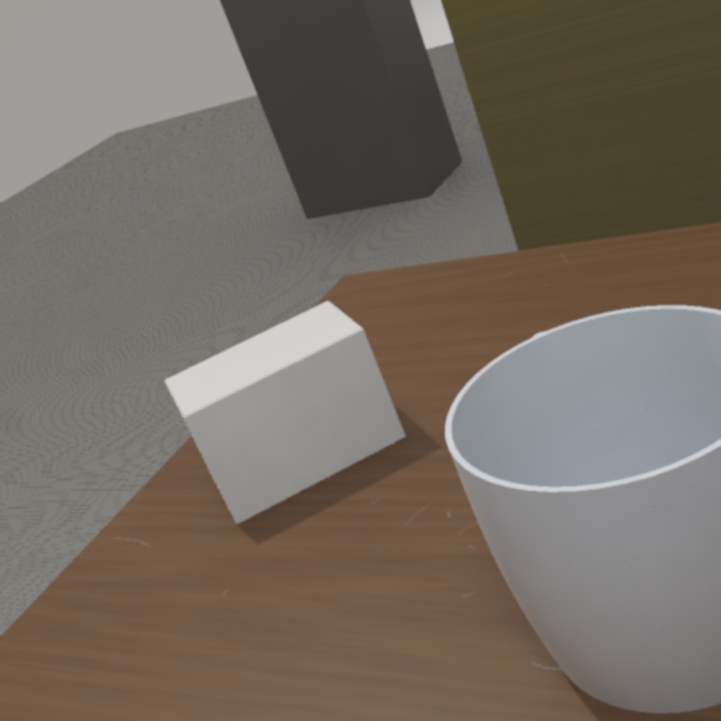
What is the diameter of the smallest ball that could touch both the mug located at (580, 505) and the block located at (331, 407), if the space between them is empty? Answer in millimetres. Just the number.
88
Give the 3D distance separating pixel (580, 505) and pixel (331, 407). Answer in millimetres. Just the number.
192
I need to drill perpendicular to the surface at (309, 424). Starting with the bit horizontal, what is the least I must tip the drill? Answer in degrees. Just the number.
0
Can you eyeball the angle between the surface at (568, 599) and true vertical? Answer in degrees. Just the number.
4
